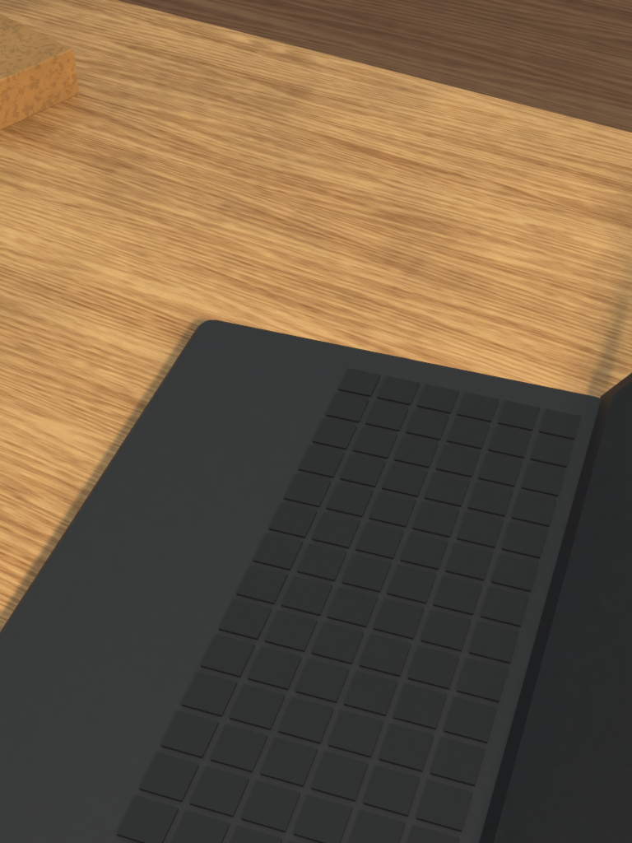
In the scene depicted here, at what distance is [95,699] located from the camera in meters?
0.516

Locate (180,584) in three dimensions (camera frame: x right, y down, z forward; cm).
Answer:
(-5.4, 6.6, 55.8)

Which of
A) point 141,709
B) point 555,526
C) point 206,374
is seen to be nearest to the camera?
point 141,709

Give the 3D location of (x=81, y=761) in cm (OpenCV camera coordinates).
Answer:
(-8.4, 12.1, 49.5)

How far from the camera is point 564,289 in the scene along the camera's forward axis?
72.8cm

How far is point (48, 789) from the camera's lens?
48.7 centimetres

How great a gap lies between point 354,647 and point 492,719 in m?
0.060

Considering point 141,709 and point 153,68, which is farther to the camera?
point 153,68

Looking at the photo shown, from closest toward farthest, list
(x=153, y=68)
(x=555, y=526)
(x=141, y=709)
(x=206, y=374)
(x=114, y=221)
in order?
(x=141, y=709) → (x=555, y=526) → (x=206, y=374) → (x=114, y=221) → (x=153, y=68)

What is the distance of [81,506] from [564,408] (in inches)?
8.78

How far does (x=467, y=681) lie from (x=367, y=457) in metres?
0.129

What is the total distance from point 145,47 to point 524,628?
55.3 centimetres

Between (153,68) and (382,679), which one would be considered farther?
(153,68)

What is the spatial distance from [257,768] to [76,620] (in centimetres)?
10.0

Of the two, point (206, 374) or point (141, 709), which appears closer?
point (141, 709)

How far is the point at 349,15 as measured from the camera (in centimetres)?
234.0

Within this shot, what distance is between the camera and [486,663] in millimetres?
527

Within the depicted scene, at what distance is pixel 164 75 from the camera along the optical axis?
0.906m

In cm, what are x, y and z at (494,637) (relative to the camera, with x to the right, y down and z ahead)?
(6.9, 8.3, 53.6)

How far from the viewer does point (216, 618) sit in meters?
0.545

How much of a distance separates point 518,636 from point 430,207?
322 mm

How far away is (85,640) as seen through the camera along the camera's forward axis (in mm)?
537

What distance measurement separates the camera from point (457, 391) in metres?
0.646
